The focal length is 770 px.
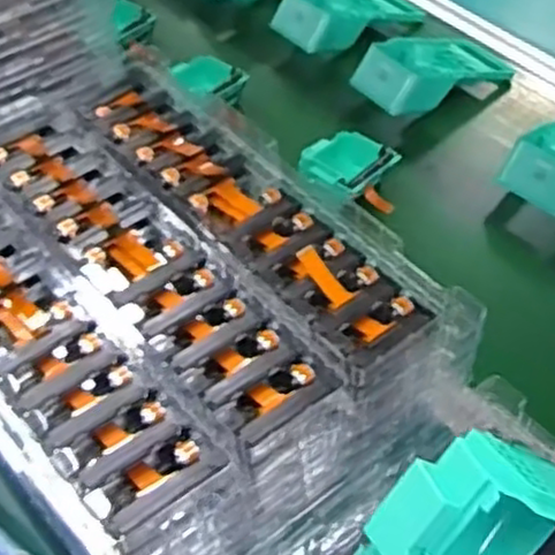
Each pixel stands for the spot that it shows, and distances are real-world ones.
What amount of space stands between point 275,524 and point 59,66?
0.421 metres

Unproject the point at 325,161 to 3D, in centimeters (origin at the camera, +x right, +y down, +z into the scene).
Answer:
(4.7, -10.7, 74.5)

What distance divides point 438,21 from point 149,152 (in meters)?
0.568

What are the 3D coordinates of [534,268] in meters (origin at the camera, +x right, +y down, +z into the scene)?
(0.243, -0.007, 0.718)

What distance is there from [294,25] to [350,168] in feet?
0.843

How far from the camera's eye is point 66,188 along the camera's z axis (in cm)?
57.3

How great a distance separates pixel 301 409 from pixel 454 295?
0.136 meters

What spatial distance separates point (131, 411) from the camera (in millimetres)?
444

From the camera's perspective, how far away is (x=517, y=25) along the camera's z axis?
1.030 m

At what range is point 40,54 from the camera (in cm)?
64.9

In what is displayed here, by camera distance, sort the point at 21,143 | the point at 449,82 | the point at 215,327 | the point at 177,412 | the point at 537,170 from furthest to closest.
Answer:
the point at 449,82 → the point at 537,170 → the point at 21,143 → the point at 215,327 → the point at 177,412

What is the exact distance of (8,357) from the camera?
18.54 inches

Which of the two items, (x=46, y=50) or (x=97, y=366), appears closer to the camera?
(x=97, y=366)

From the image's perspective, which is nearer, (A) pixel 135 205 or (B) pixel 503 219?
(A) pixel 135 205

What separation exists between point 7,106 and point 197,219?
20.0cm

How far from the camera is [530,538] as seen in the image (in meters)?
0.288

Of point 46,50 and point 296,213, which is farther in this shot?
point 46,50

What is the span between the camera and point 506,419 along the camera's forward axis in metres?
0.508

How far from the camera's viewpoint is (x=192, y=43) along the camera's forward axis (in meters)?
0.994

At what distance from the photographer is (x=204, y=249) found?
52.7 centimetres

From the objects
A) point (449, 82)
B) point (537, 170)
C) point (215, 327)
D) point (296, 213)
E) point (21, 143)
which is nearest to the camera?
point (215, 327)

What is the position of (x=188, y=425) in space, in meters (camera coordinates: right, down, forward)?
(-0.050, 0.084, 0.434)

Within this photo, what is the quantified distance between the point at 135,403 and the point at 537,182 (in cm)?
45.9
